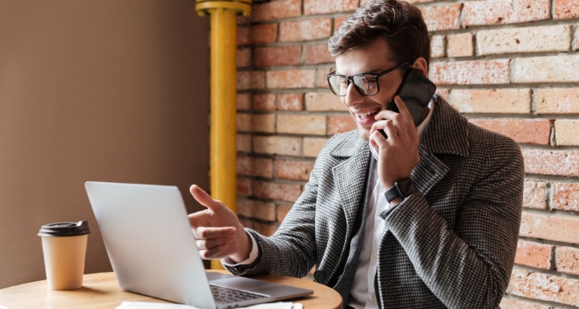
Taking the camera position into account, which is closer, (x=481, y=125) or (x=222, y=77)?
(x=481, y=125)

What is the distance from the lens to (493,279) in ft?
5.09

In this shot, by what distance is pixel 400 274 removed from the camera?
1666 mm

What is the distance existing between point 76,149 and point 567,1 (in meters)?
1.61

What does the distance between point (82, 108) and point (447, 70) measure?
122 centimetres

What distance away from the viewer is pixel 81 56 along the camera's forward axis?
8.15 feet

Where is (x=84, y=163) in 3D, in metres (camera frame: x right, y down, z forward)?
(-0.70, 0.03, 2.51)

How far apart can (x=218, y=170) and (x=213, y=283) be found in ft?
3.84

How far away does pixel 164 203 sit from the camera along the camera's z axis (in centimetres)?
133

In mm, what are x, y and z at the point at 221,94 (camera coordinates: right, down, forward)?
(-252, -223, 2717)

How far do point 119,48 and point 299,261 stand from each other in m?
1.18

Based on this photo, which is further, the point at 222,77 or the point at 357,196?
the point at 222,77

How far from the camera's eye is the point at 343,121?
8.21 feet

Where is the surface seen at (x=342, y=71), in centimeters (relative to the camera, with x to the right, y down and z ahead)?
(13, -20, 176)

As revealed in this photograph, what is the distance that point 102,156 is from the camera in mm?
2568

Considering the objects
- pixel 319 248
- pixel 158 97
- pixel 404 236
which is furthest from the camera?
pixel 158 97

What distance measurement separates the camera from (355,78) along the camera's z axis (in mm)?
1730

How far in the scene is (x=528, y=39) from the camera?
202 centimetres

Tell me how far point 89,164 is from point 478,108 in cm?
131

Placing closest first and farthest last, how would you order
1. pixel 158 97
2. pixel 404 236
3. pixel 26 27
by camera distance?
pixel 404 236 < pixel 26 27 < pixel 158 97

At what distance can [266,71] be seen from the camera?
276cm

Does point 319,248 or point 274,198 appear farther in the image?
point 274,198

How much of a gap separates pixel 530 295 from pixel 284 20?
1.29 metres
